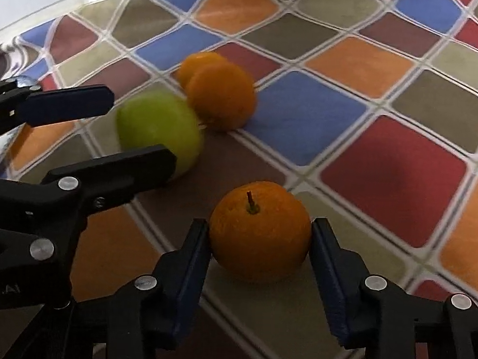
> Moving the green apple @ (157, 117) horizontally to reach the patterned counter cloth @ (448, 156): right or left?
right
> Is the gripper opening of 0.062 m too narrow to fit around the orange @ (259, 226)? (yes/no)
No.
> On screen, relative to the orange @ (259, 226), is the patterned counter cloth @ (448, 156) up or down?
up
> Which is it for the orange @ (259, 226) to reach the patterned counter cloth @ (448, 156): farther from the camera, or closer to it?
farther
